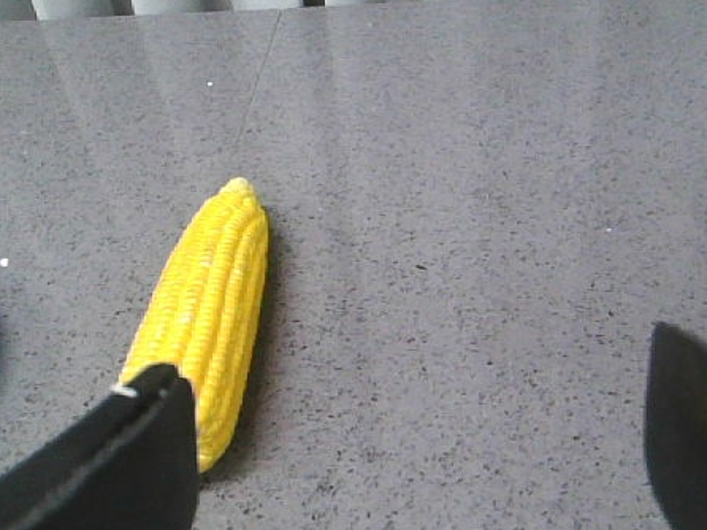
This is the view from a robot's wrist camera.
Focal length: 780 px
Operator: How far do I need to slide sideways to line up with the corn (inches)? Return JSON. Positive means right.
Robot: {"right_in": -3.6}
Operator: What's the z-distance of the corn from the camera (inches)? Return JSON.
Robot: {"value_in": 12.6}
